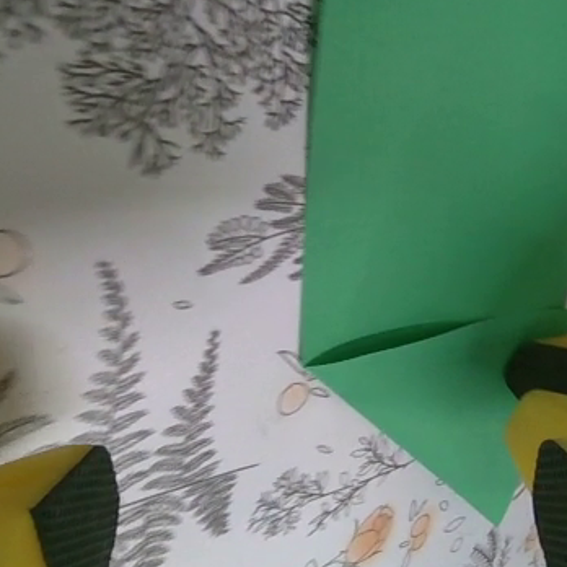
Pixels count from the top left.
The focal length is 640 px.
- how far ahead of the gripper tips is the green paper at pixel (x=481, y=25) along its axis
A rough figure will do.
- approximately 0.08m
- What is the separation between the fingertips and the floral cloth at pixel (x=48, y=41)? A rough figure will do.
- approximately 0.07m
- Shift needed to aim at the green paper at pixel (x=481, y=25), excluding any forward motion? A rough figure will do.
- 0.04m to the right, 0.05m up
